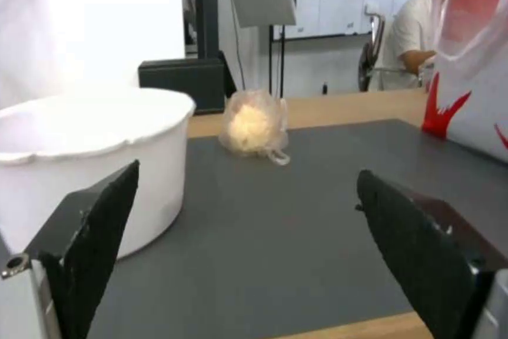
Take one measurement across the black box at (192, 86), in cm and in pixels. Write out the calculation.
True size ≈ 19.3 cm
Endpoints: (142, 87), (224, 86)
Size in pixels = √((224 − 142)² + (87 − 86)²) = 82 px
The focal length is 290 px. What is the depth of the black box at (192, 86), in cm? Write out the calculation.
Distance = focal length × true size ÷ size in pixels = 290 × 19.3 ÷ 82 = 68.3 cm
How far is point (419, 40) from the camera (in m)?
1.923
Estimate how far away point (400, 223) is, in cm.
9.3
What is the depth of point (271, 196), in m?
0.365
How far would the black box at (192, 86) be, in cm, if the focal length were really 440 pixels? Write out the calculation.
Distance = focal length × true size ÷ size in pixels = 440 × 19.3 ÷ 82 = 103.6 cm
